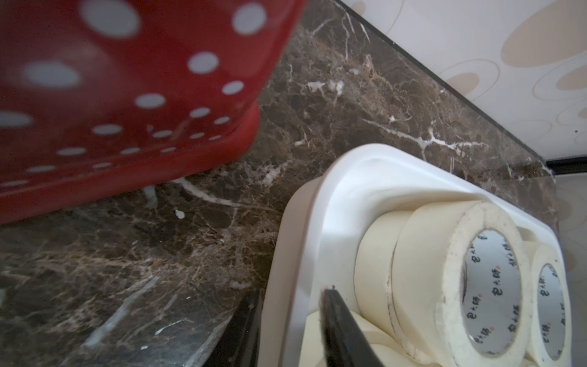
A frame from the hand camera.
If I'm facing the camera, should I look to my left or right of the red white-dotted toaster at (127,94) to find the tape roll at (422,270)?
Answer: Left.
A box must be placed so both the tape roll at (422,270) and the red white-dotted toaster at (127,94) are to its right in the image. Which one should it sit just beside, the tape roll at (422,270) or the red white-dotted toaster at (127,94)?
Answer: The red white-dotted toaster.
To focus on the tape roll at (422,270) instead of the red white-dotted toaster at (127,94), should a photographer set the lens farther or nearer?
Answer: Farther.
